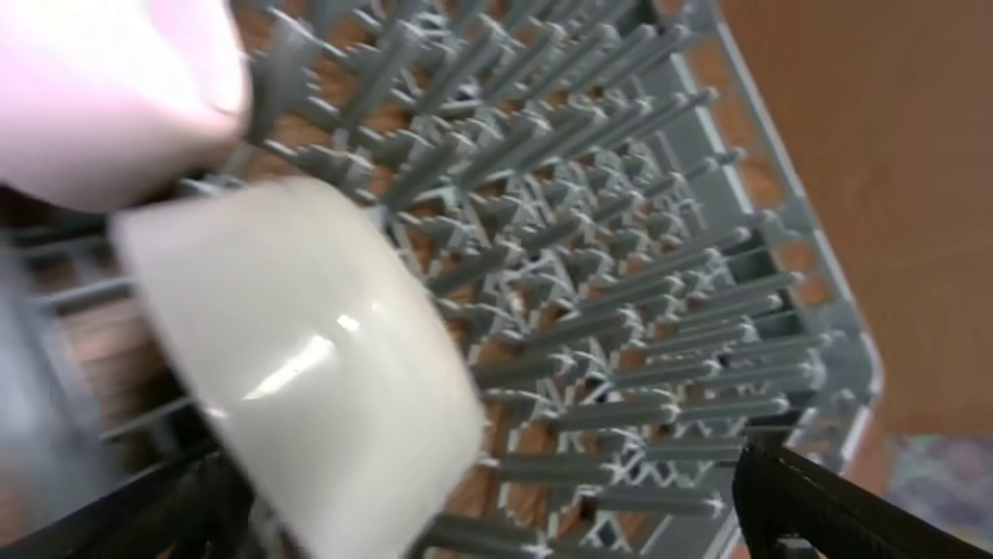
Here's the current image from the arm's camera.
[request] What distance separates the pale grey bowl at pixel column 311, row 373 from the camera? Give it in centimetres.
[reply] about 9.4cm
[request] left or right of the jaws: the pale grey bowl at pixel column 311, row 373
[reply] left
